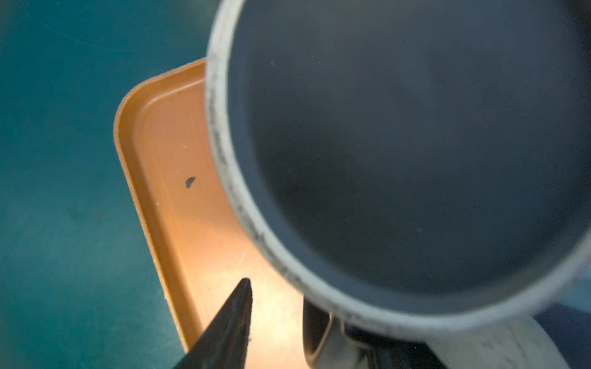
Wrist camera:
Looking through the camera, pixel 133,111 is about 15cm away.
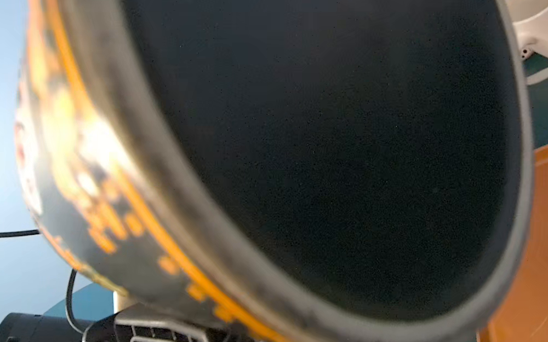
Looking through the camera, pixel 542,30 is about 27cm away.
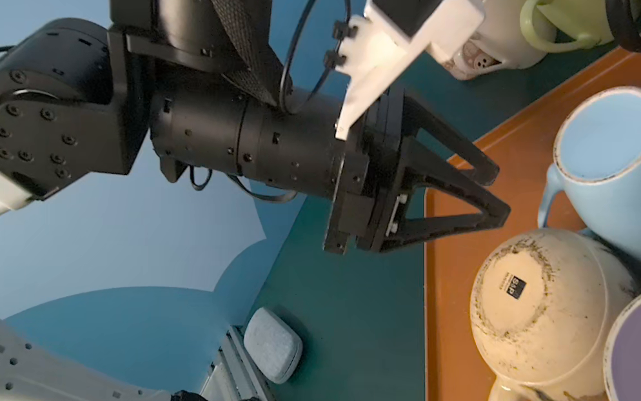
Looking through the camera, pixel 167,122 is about 25cm away.
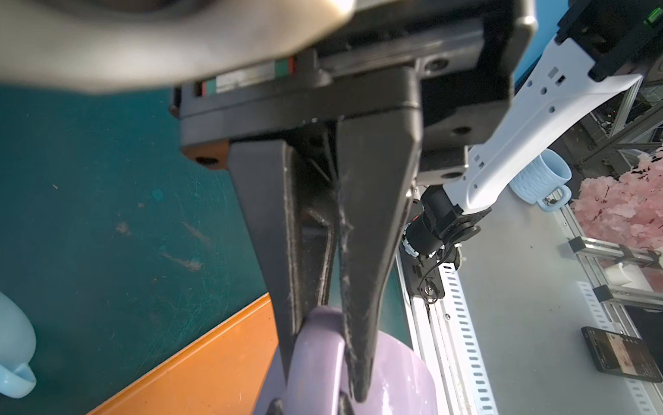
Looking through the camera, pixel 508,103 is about 9cm away.
